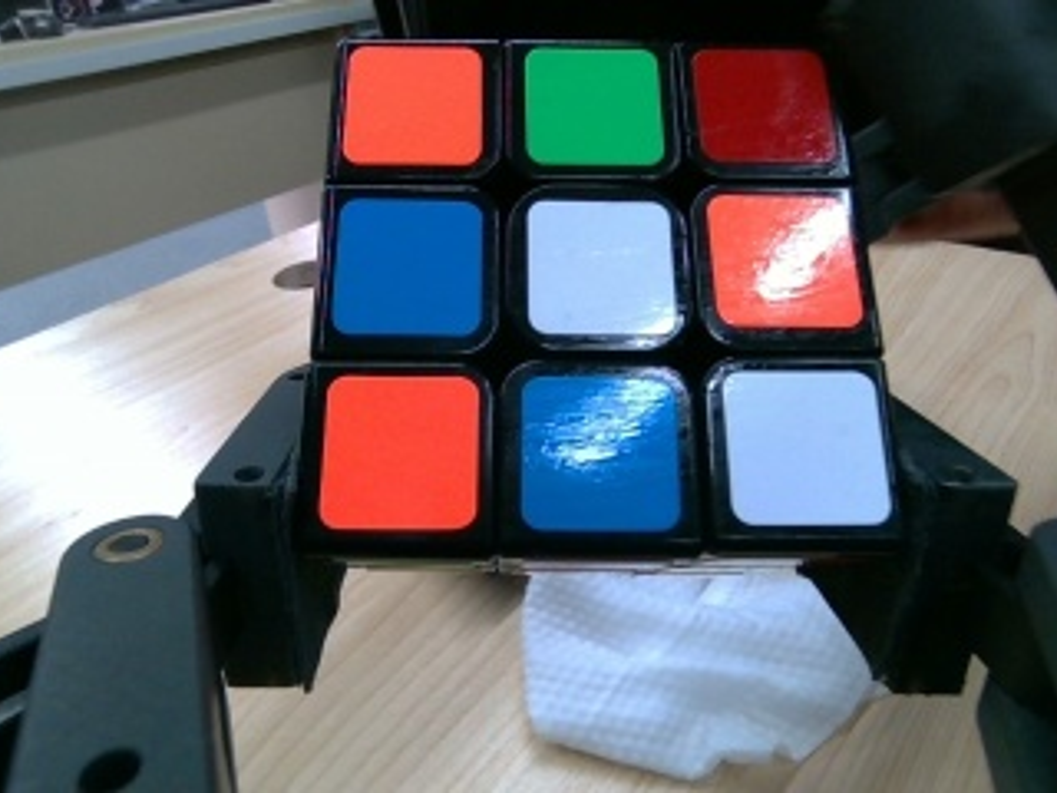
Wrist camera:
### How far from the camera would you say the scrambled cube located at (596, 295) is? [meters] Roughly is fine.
~0.08 meters

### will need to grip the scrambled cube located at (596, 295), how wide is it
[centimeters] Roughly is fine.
~6 centimeters

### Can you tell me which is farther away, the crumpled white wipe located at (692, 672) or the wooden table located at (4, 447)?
The wooden table

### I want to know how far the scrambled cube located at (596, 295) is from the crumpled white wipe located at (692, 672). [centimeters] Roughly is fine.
~16 centimeters

